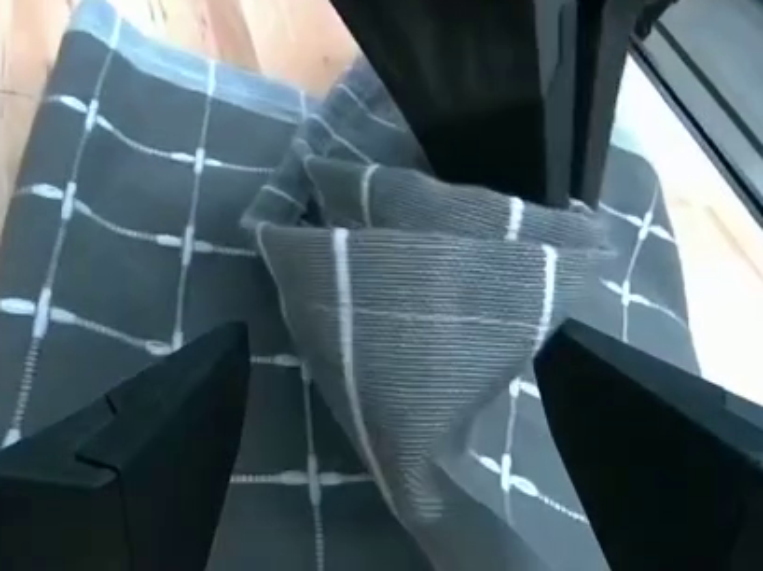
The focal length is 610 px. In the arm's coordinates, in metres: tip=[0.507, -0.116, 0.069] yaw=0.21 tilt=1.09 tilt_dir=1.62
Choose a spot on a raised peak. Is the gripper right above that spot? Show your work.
Raised peak: pixel (424, 254)
Spot straight below the gripper: (391, 347)
Offset right in the image ≈ -0.002 m
Offset up in the image ≈ 0.005 m
Image right, in the arm's axes = (cos(yaw), sin(yaw)) = (cos(0.21), sin(0.21)) = (0.978, 0.208)
Image up, in the arm's axes = (-sin(yaw), cos(yaw)) = (-0.208, 0.978)
Move = offset right * image right + offset up * image up = -0.002 * (0.978, 0.208) + 0.005 * (-0.208, 0.978) = (-0.003, 0.004) m
New position = tip + move = (0.507, -0.116) + (-0.003, 0.004) = (0.504, -0.112) m
Distance to move = sqrt((-0.003)^2 + 0.004^2) = 0.005 m
Lined up (within 0.02 m)? 0.005 < 0.02, so yes
